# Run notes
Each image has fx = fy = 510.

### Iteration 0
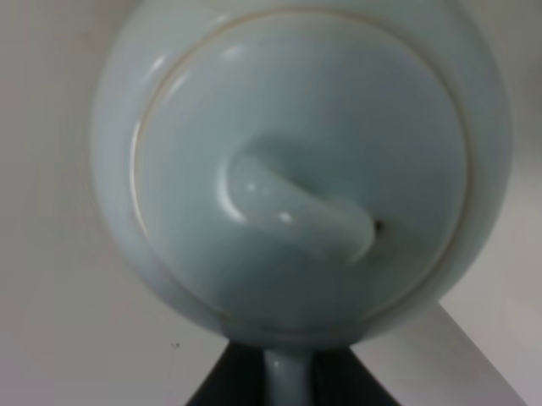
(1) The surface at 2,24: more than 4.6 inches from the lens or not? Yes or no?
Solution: Yes

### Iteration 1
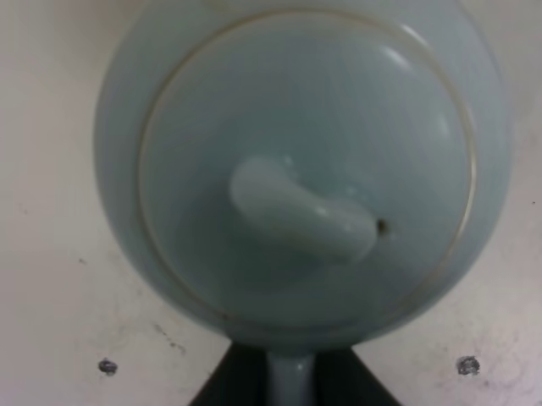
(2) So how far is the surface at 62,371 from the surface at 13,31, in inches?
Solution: 7.6

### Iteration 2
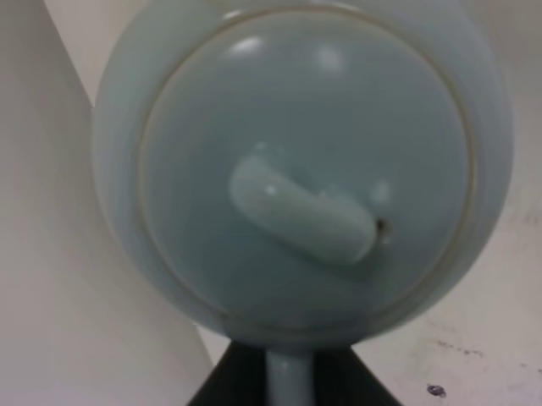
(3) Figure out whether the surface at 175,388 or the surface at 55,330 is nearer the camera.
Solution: surface at 55,330

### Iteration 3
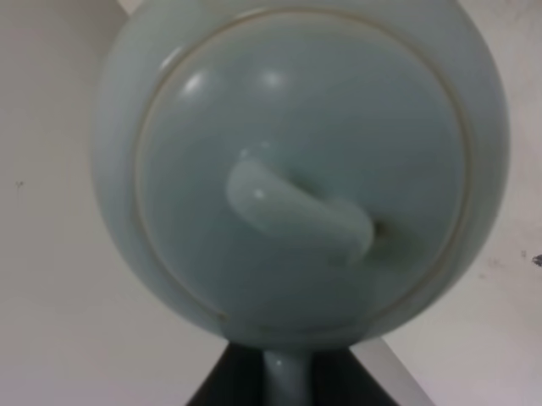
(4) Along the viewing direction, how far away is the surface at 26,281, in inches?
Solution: 14.4
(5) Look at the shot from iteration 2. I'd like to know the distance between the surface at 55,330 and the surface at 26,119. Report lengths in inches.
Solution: 7.0
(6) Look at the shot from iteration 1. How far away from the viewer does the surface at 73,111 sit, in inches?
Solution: 10.9
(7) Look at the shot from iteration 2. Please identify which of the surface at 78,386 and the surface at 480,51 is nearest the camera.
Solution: surface at 480,51
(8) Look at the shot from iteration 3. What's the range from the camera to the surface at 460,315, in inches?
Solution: 13.7
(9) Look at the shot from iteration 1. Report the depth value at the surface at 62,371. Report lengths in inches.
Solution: 11.9
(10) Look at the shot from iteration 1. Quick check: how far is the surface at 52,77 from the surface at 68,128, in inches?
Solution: 1.1
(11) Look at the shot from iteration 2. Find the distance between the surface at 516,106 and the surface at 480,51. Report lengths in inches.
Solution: 0.9
